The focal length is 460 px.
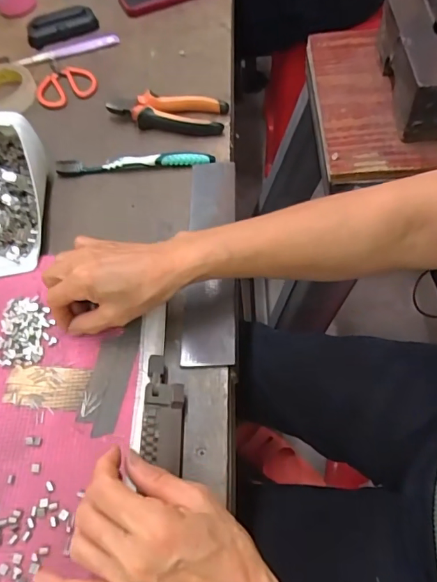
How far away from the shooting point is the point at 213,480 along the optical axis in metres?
0.361

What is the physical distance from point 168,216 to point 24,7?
1.818ft

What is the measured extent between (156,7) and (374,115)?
0.404 meters

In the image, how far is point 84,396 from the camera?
395 mm

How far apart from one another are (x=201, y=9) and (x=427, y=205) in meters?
0.554

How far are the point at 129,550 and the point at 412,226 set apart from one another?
31.4 centimetres

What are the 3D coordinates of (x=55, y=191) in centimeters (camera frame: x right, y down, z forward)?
(-19.3, -11.8, 54.2)

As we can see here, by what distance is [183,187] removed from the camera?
0.518 metres

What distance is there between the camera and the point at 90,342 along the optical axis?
1.392 feet

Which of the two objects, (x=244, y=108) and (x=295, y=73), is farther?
(x=244, y=108)

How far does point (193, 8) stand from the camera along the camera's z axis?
2.374 ft

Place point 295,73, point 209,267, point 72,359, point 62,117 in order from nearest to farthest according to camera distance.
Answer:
point 209,267 → point 72,359 → point 62,117 → point 295,73

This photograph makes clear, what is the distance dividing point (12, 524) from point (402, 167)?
54.1 centimetres

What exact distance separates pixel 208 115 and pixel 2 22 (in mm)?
450

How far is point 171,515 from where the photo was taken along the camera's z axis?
0.906 feet

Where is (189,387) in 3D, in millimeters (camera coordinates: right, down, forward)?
(-25, 85, 400)

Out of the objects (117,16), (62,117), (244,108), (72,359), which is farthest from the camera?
(244,108)

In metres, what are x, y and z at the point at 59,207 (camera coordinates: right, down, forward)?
(-0.187, -0.098, 0.536)

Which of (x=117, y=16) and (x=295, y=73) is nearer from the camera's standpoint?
(x=117, y=16)

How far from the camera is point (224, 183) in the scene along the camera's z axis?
1.662 feet

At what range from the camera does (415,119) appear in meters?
0.543

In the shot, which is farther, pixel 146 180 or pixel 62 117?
pixel 62 117

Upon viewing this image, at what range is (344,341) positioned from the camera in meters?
0.580
